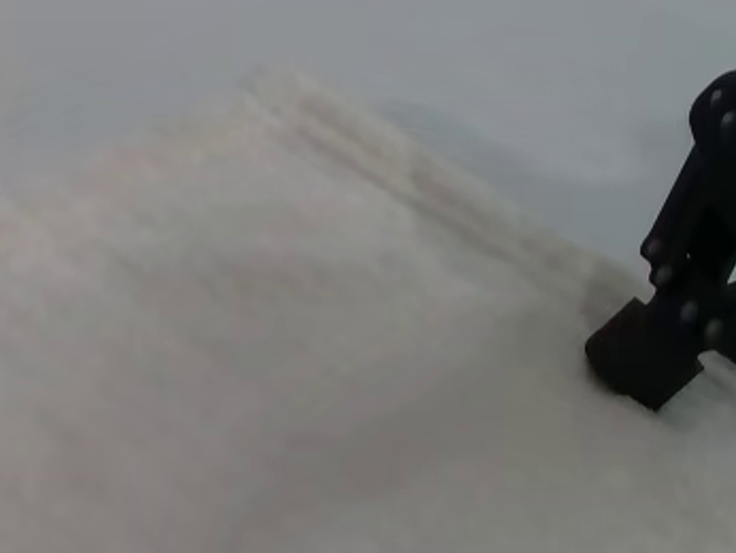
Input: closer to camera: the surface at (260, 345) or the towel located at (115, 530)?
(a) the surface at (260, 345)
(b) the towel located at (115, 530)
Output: b
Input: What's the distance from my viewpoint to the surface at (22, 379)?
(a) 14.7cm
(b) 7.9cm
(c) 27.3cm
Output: c
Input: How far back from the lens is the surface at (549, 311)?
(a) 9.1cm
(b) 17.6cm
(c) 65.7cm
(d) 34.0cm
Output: d
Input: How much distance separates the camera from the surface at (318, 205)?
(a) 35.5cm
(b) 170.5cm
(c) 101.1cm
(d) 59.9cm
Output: a
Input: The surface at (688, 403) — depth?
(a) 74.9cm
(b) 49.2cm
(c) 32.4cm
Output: c
